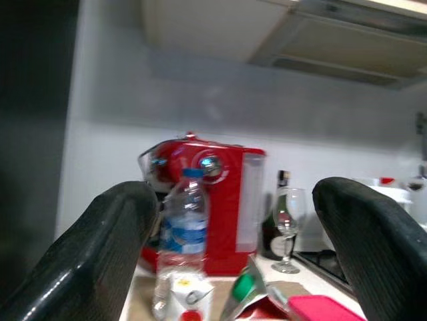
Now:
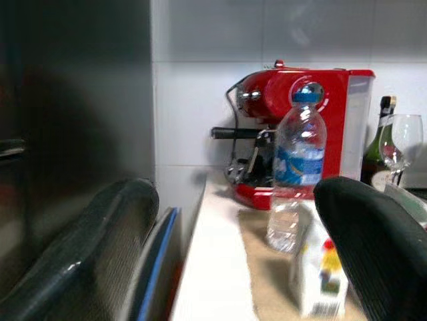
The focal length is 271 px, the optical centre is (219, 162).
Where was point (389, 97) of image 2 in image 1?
[283, 172]
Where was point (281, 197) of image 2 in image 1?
[168, 265]
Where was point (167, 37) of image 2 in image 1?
[88, 97]
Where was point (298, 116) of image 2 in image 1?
[185, 188]
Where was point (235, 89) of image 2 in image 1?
[148, 154]
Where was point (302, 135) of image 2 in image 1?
[185, 207]
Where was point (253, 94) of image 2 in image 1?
[159, 162]
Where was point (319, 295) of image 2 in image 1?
out of view
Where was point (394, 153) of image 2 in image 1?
[286, 221]
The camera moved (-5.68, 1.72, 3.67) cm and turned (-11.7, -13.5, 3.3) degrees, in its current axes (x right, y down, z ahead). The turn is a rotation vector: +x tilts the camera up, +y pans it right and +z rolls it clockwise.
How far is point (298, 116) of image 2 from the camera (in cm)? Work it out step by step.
In image 1: (185, 188)
Lens distortion: small
Corrected for the turn = (185, 188) rotated by (11.7, 13.5, -3.3) degrees = (249, 132)
Disparity in x = 249 - 298 = -49 px
Pixels from centre = 249 - 219 = 30 px
Depth = (focal length * move right - pixels from centre * move ahead) / disparity = (271 * (-5.68) - 30 * 3.67) / (-49) = (-1539.28 - 110.1) / (-49) = -1649.38 / (-49) = 33.7 cm
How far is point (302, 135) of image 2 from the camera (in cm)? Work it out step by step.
In image 1: (185, 207)
Lens distortion: small
Corrected for the turn = (185, 207) rotated by (11.7, 13.5, -3.3) degrees = (250, 151)
Disparity in x = 250 - 302 = -52 px
Pixels from centre = 250 - 219 = 31 px
Depth = (focal length * move right - pixels from centre * move ahead) / disparity = (271 * (-5.68) - 31 * 3.67) / (-52) = (-1539.28 - 113.77) / (-52) = -1653.05 / (-52) = 31.8 cm
